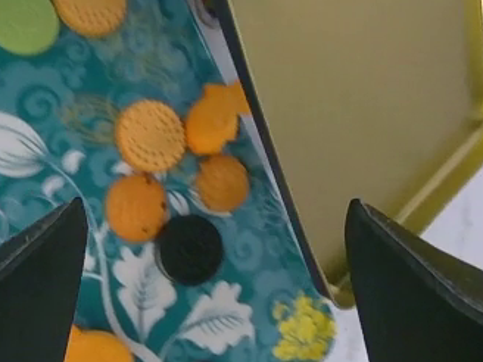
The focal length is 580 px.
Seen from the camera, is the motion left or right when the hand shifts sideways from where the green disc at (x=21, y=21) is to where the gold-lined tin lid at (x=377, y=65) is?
Right.
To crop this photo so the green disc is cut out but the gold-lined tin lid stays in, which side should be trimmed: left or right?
Left.
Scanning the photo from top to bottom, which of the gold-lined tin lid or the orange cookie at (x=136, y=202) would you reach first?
The gold-lined tin lid.
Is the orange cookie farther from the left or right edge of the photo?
Right.
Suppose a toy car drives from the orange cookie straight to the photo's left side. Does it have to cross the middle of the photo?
No.
